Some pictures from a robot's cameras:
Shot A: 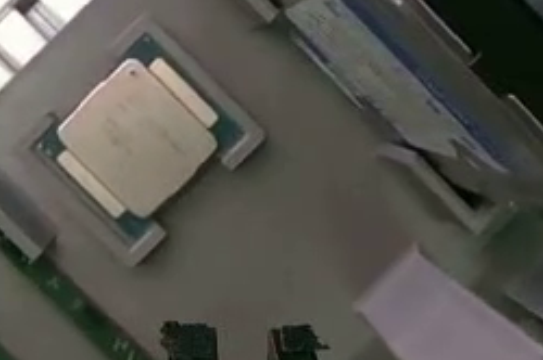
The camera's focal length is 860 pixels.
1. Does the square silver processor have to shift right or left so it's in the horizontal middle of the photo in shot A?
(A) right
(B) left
A
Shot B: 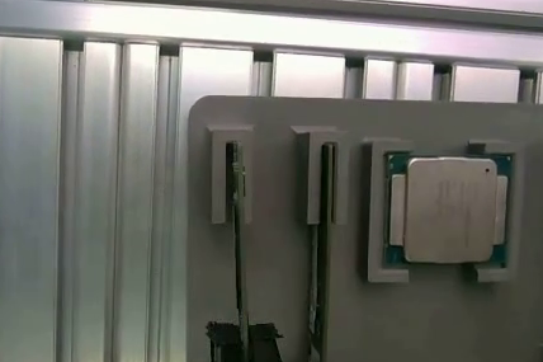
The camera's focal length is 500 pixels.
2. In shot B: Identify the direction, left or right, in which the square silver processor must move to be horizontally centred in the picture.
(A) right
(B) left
B
